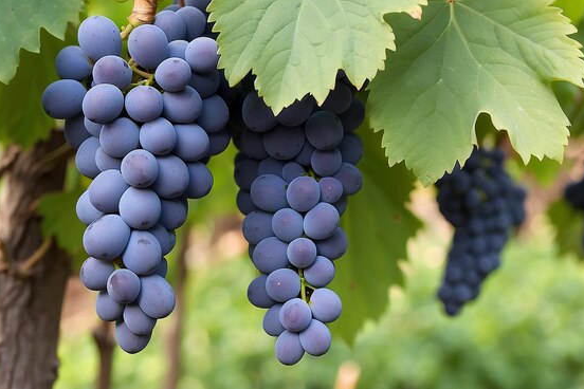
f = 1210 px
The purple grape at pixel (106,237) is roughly twenty-two millimetres across.
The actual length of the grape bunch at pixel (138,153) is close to one hundred sixty-one millimetres.
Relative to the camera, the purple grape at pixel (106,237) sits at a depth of five hundred fifty-seven millimetres.
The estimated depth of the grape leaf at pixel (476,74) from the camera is six hundred twenty-one millimetres.
